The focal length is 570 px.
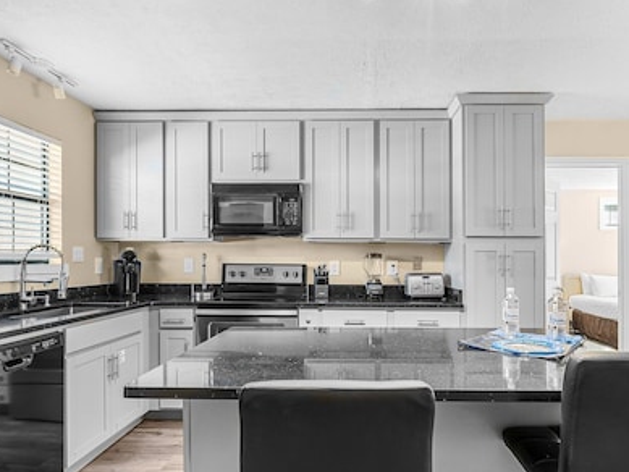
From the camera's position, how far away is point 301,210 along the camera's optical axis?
4554 mm

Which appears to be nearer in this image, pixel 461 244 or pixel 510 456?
pixel 510 456

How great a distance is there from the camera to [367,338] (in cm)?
220

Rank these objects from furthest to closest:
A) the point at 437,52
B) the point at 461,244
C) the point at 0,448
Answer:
the point at 461,244
the point at 437,52
the point at 0,448

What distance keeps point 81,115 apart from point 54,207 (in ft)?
2.76

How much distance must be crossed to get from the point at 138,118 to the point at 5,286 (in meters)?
1.82

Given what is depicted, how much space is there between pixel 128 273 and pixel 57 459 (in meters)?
1.90

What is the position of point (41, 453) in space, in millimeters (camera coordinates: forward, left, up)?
(2759, 1338, -1069)

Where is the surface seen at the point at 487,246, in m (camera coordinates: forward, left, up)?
(4.18, -1.29, -0.08)

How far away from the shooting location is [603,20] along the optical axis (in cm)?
285

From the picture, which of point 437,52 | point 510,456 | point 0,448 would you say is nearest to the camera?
point 510,456

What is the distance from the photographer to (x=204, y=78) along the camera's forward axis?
3837 mm

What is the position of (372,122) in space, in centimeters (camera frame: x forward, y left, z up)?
(456, -47, 90)

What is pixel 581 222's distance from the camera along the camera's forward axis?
9.09 m

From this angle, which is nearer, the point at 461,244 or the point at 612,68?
the point at 612,68

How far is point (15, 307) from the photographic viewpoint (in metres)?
3.44

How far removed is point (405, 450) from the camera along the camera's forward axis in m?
1.20

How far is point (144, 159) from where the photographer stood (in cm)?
468

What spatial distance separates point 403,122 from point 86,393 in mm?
3020

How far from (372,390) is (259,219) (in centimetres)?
342

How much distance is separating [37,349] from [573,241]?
27.5ft

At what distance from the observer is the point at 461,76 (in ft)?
12.4
